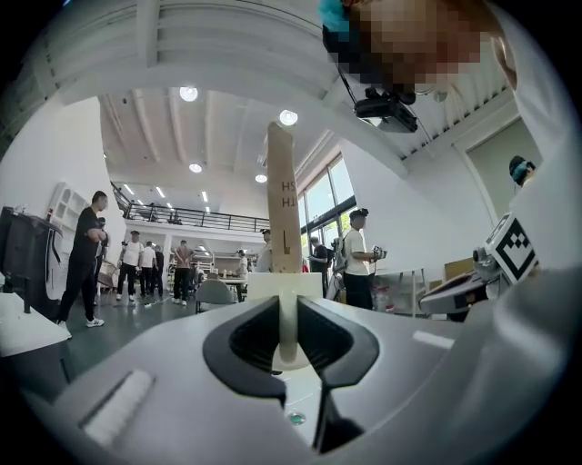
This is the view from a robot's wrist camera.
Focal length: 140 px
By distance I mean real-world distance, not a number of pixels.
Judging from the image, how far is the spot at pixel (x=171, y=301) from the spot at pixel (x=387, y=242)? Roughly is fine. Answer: My estimate is 5.6 m.
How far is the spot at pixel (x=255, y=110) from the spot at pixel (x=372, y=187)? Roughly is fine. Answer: Estimated: 4.8 m.
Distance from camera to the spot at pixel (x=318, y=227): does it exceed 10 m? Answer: no
